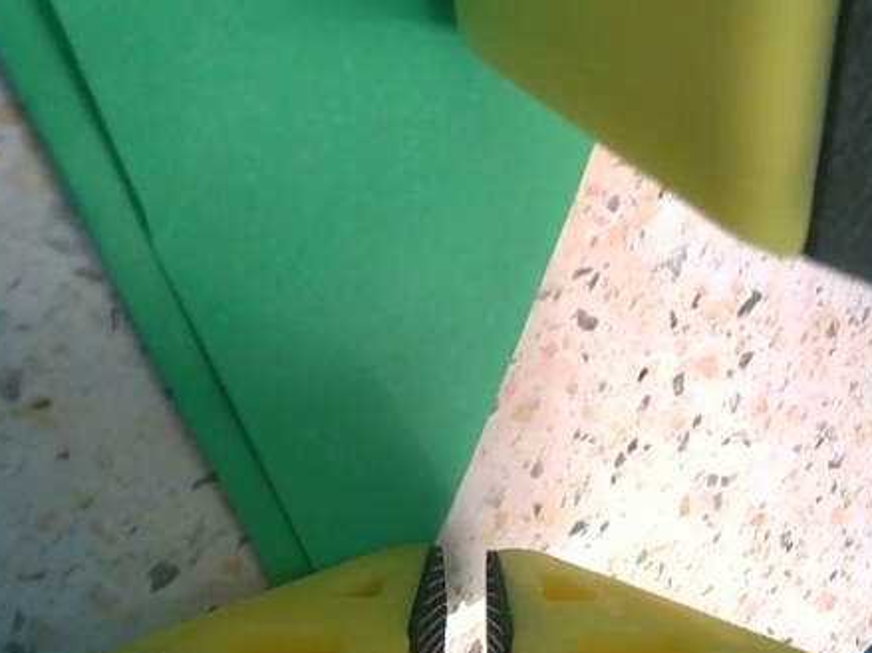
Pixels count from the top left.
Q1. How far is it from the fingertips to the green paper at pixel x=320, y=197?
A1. About 50 mm straight-line.

